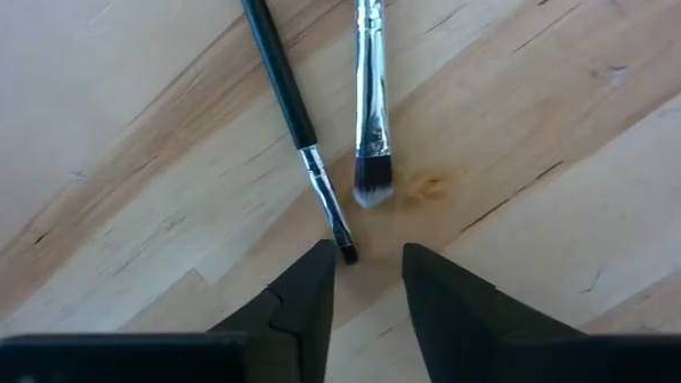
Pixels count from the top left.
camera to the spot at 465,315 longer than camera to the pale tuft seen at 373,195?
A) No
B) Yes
A)
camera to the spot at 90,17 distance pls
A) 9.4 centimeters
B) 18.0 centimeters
A)
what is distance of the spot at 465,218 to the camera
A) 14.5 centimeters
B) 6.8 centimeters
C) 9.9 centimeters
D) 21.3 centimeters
C)
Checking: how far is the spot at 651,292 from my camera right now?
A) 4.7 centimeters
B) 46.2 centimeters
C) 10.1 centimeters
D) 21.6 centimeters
C)
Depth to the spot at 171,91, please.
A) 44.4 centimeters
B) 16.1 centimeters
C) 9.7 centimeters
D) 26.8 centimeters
C)
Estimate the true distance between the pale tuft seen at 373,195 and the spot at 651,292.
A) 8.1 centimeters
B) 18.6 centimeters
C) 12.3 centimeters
A)
